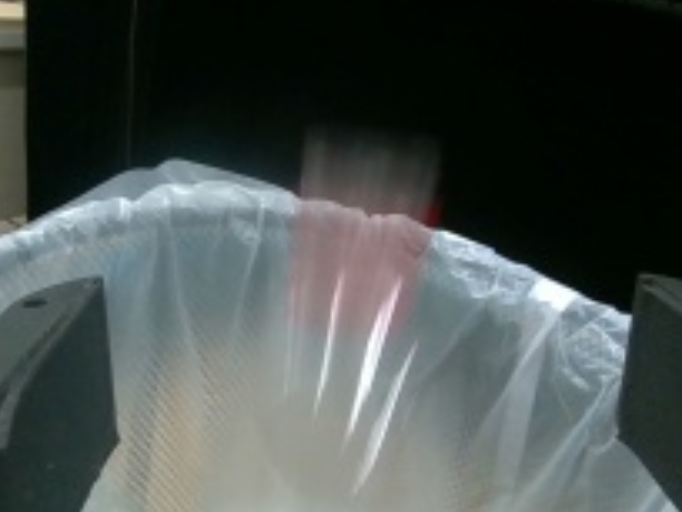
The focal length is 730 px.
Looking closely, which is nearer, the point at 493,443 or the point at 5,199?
the point at 493,443

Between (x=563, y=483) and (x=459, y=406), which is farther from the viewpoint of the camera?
(x=459, y=406)

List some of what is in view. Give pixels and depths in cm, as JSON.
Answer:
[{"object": "bottle", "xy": [356, 292], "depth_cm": 29.6}]

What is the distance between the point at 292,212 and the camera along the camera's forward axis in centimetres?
29.0

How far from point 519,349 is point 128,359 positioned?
14.7cm

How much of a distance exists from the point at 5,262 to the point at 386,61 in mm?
1210

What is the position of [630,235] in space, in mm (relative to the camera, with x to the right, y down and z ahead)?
(452, -31, 1167)

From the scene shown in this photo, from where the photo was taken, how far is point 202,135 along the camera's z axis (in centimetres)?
162.6

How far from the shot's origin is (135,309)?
26.3 centimetres

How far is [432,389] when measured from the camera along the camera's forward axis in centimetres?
29.2

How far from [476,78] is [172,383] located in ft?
3.516

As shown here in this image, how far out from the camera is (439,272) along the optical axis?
0.290 m

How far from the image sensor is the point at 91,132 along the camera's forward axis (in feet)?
5.041

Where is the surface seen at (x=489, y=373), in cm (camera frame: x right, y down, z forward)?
(5.7, 4.5, 28.1)

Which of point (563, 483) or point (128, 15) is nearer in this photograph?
point (563, 483)

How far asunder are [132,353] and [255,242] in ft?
0.210

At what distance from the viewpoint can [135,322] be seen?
0.869 feet

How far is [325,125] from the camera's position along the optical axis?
1449 millimetres
